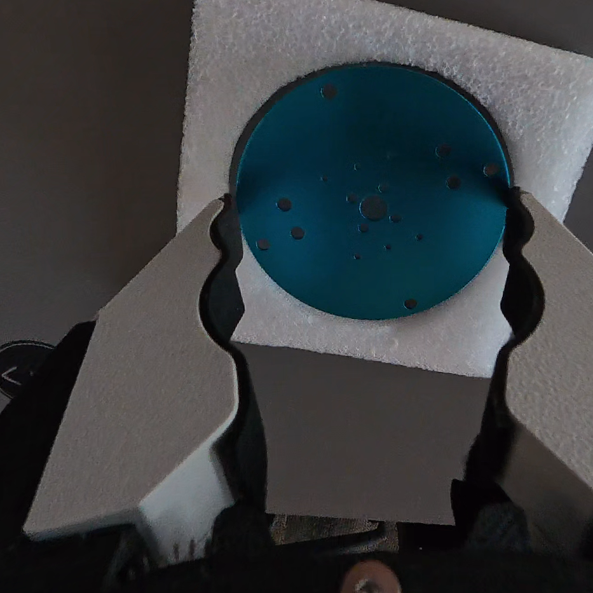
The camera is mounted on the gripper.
What's the straight distance from point (133, 4) over to the small disc @ (371, 189) in centimeters? Answer in a sentence. I'd say 8.1 cm.
Tell me the distance between the camera and the foam square @ (363, 31). (Unit: centimeters) Tell me briefly. Roughly 12.7 cm.
Which is closer: point (133, 185), the small disc @ (371, 189)? Answer in a sentence. The small disc @ (371, 189) is closest.
